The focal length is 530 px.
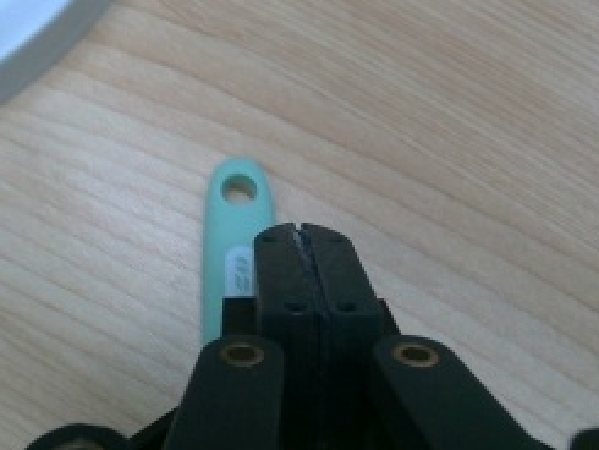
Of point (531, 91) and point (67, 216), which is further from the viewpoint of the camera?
point (531, 91)

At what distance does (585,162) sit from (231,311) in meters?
0.105

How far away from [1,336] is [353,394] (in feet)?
0.261

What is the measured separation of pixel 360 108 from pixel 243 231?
47mm

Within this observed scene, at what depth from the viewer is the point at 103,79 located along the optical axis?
0.134m

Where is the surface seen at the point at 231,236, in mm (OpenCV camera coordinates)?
(-16, 3, 119)

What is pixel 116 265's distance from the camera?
118mm

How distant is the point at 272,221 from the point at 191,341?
3.3 cm

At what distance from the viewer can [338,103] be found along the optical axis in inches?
5.48

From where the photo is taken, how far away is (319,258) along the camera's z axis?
89 millimetres

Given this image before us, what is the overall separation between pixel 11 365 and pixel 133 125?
0.063m

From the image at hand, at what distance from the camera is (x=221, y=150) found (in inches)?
5.16

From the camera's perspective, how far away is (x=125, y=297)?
0.381ft

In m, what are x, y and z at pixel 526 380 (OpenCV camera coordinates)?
(0.050, 0.034, 0.121)

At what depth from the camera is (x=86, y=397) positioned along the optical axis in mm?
108

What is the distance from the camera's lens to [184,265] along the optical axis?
0.120 m

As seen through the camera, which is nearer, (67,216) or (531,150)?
(67,216)

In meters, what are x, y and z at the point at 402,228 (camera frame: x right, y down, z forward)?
(0.024, 0.001, 0.130)

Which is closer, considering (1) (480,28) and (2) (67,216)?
(2) (67,216)

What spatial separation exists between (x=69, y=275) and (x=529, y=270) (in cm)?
10.7

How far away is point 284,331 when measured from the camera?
0.076 meters
